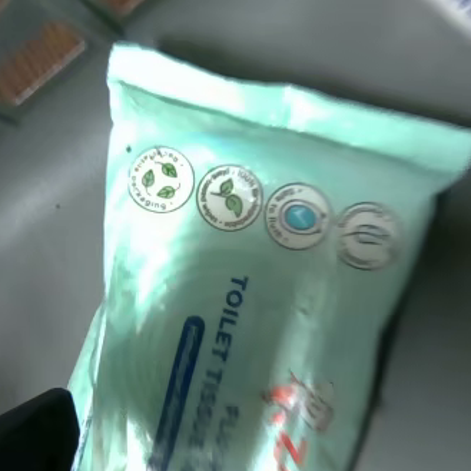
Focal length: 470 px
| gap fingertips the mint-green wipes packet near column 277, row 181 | 51 mm. |
